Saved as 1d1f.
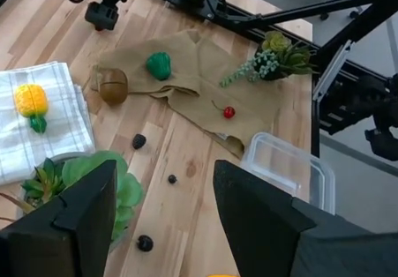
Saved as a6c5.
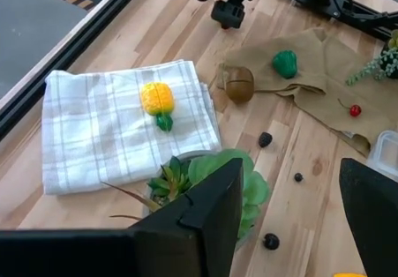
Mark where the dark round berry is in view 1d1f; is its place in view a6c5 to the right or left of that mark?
Right.
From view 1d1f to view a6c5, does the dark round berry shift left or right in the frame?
Right.
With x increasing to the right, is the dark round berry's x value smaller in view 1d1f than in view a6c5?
Yes.
